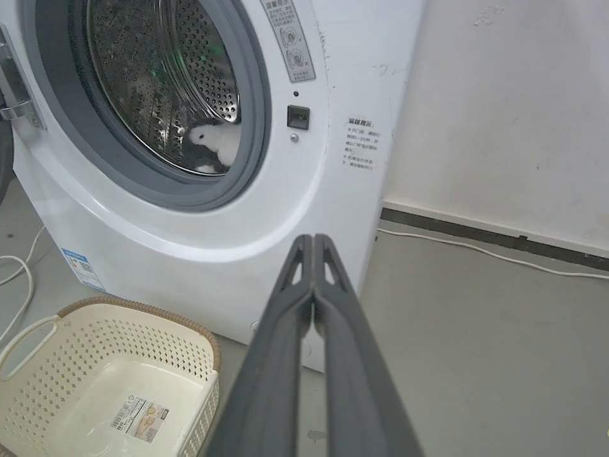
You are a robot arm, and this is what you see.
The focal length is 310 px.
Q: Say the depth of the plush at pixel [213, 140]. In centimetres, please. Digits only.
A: 59.2
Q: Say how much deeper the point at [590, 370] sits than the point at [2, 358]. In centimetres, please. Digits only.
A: 20.2
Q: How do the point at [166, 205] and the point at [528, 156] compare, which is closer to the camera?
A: point at [166, 205]
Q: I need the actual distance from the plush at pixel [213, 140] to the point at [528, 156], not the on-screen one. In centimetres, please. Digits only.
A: 71.6
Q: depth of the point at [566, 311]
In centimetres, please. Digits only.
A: 72.2
